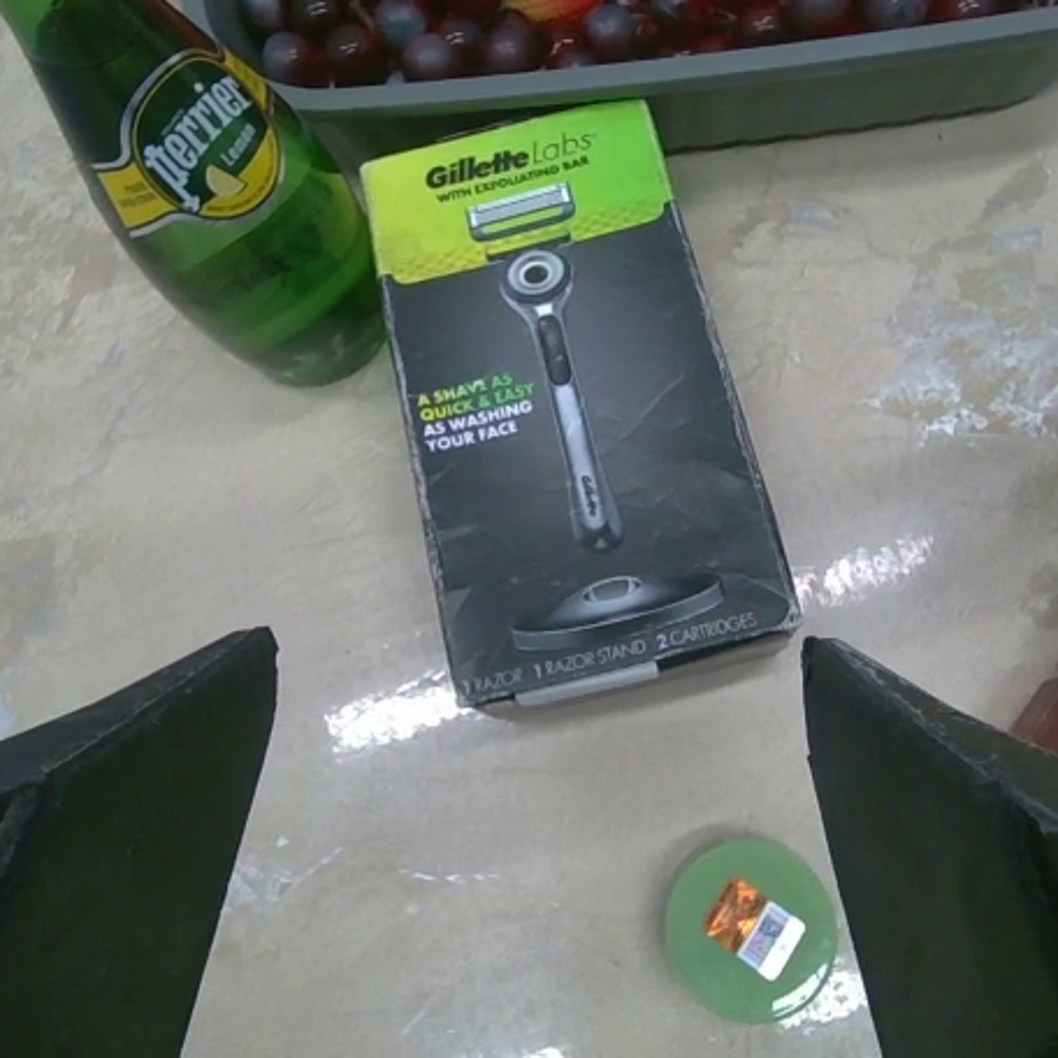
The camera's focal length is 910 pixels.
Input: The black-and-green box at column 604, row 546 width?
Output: I'd put it at 9.5 centimetres.
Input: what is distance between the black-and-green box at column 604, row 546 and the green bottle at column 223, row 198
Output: Roughly 13.7 centimetres in a straight line.
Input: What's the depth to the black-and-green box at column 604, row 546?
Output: I'd estimate 25.7 centimetres.
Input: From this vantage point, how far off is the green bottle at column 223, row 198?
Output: Approximately 23.4 centimetres.
